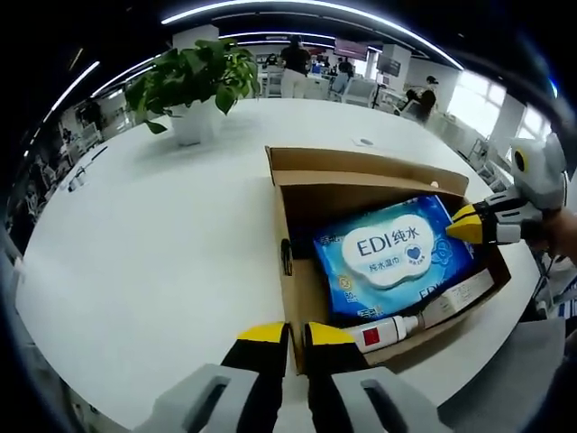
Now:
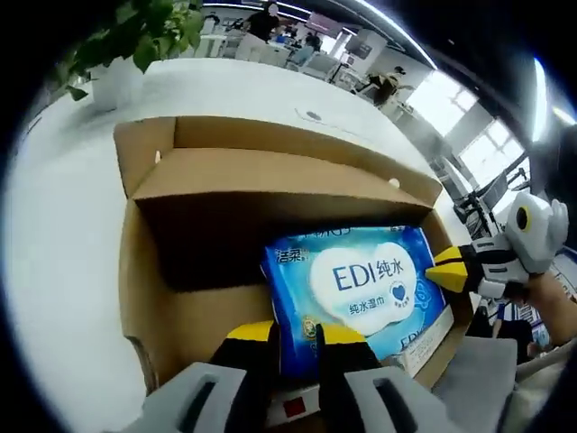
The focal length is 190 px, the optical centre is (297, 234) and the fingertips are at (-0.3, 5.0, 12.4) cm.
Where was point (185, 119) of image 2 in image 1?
[276, 150]
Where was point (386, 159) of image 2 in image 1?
[426, 167]
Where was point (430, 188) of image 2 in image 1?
[460, 181]
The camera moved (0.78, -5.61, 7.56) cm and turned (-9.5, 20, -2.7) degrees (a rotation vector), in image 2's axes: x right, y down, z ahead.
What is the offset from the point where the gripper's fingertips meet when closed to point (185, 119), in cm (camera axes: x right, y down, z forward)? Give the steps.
Match in image 1: (276, 150)
Lens distortion: too large to triangulate
Estimated depth ≈ 15.7 cm
Right of the camera ≈ -12.6 cm
Down from the camera ≈ -13.0 cm
From the fingertips = (right, down, depth) − fingertips = (-12.6, -13.0, 15.7) − (-0.3, 5.0, 12.4) = (-12.3, -18.0, 3.3) cm
Would the fingertips close on that exact spot? no
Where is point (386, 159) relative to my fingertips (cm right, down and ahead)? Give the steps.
Match in image 1: (426, 167)
Lens distortion: too large to triangulate
Estimated depth ≈ 26.4 cm
Right of the camera ≈ 14.3 cm
Down from the camera ≈ -12.2 cm
From the fingertips = (right, down, depth) − fingertips = (14.3, -12.2, 26.4) − (-0.3, 5.0, 12.4) = (14.6, -17.2, 14.0) cm
Would the fingertips close on that exact spot? no
